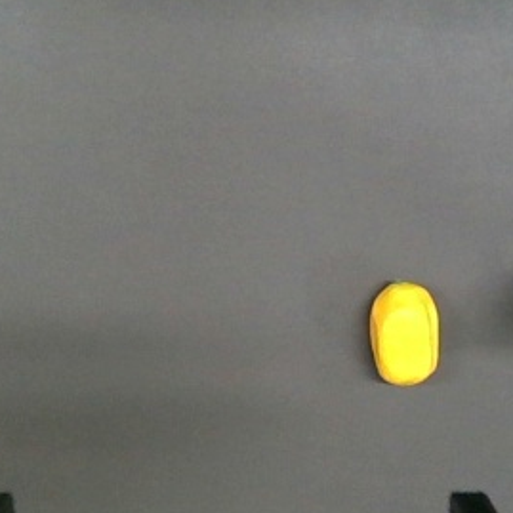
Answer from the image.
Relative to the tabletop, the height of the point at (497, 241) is 0.0 cm.
